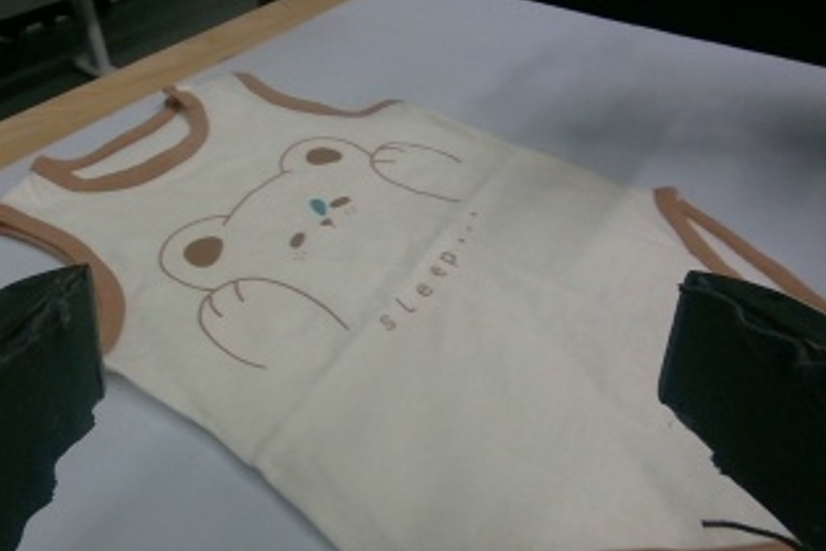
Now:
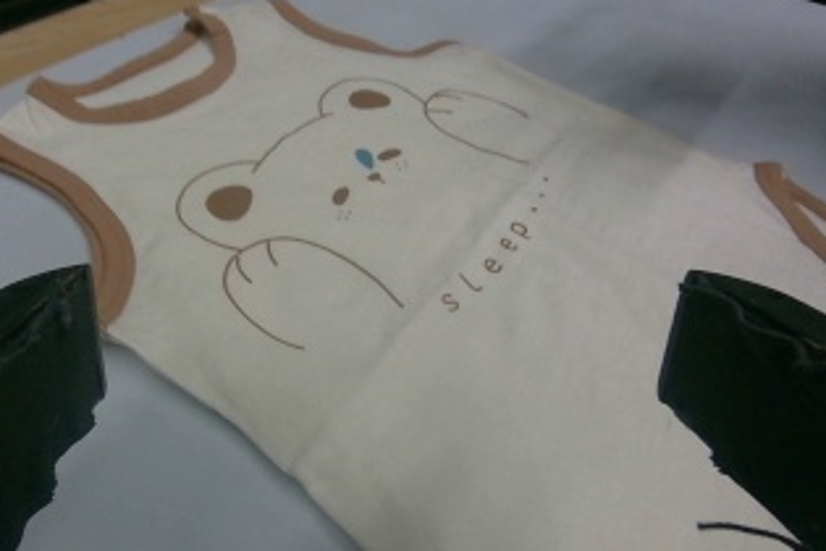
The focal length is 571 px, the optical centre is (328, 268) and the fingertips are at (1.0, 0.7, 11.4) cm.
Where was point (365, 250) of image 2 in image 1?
[317, 284]
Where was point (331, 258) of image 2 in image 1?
[289, 292]
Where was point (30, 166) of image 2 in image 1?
[35, 232]
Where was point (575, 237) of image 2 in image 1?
[496, 261]
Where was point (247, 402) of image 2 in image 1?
[218, 412]
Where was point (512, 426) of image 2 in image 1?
[437, 420]
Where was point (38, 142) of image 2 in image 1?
[41, 211]
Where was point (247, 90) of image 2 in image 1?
[218, 155]
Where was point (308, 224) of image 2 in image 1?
[269, 265]
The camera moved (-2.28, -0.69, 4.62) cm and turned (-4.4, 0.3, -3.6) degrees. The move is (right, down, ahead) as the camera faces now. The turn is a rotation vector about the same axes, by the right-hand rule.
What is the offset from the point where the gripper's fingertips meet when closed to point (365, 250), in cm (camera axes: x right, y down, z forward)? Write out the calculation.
Same point in image 1: (317, 284)
Lens distortion: small
With the camera's turn undone = (317, 284) rotated by (4.4, -0.3, 3.6) degrees = (314, 239)
Disparity in x = 314 - 365 = -51 px
Pixels from centre = 314 - 328 = -14 px
Depth = (focal length * move right - pixels from centre * move ahead) / disparity = (571 * (-2.28) - (-14) * 4.62) / (-51) = (-1301.88 - (-64.68)) / (-51) = -1237.2 / (-51) = 24.3 cm
Right of the camera = (x - centre x) * depth / focal length = (365 - 328) * 24.3 / 571 = 1.6 cm
Down from the camera = (y - centre y) * depth / focal length = (250 - 268) * 24.3 / 571 = -0.8 cm
From the fingertips = (right, down, depth) - fingertips = (1.6, -0.8, 24.3) - (1.0, 0.7, 11.4) = (0.6, -1.5, 12.9) cm
Would the fingertips close on that exact spot? no
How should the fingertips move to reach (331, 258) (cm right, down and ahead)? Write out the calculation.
Same point in image 1: (289, 292)
Lens distortion: small
With the camera's turn undone = (289, 292) rotated by (4.4, -0.3, 3.6) degrees = (286, 246)
Disparity in x = 286 - 331 = -45 px
Pixels from centre = 286 - 328 = -42 px
Depth = (focal length * move right - pixels from centre * move ahead) / disparity = (571 * (-2.28) - (-42) * 4.62) / (-45) = (-1301.88 - (-194.04)) / (-45) = -1107.84 / (-45) = 24.6 cm
Right of the camera = (x - centre x) * depth / focal length = (331 - 328) * 24.6 / 571 = 0.1 cm
Down from the camera = (y - centre y) * depth / focal length = (258 - 268) * 24.6 / 571 = -0.4 cm
From the fingertips = (right, down, depth) - fingertips = (0.1, -0.4, 24.6) - (1.0, 0.7, 11.4) = (-0.9, -1.1, 13.2) cm
Would the fingertips close on that exact spot? no
